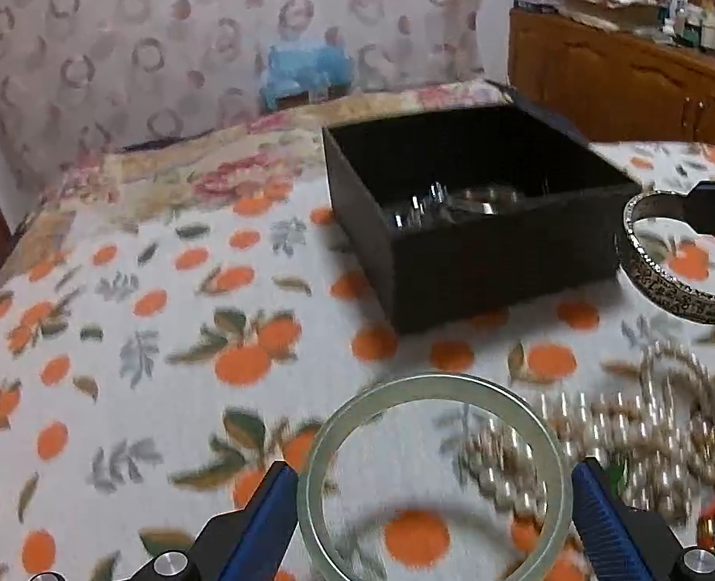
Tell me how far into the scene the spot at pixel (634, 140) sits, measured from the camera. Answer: 1.444 metres
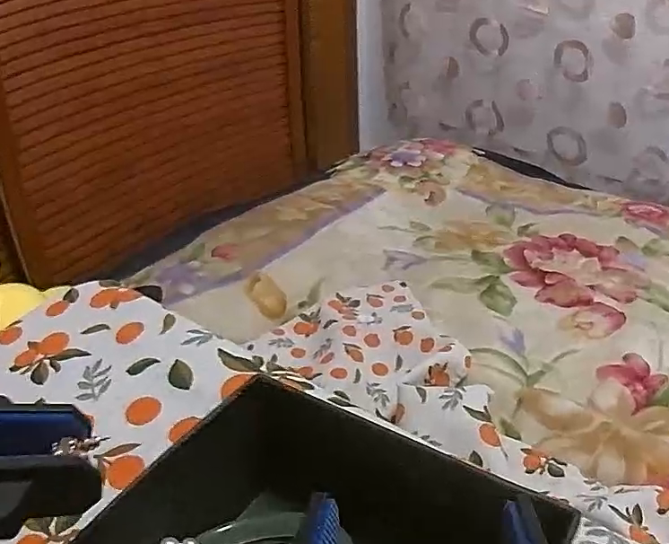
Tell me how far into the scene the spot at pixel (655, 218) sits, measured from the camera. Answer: 1.070 metres
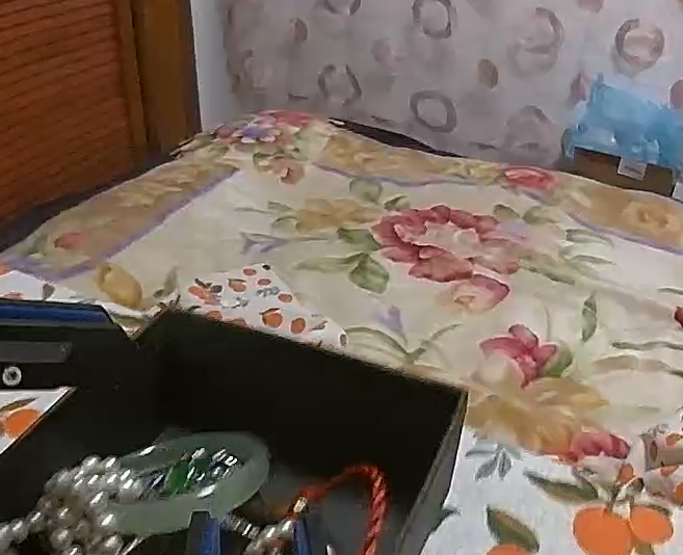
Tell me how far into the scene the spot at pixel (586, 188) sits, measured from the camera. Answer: 1.254 metres
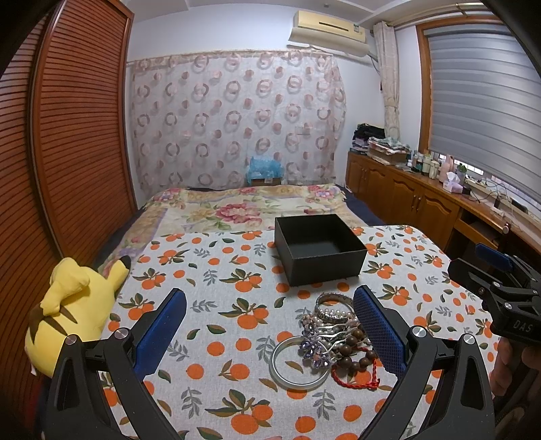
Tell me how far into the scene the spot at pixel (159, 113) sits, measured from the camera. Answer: 1.665 metres
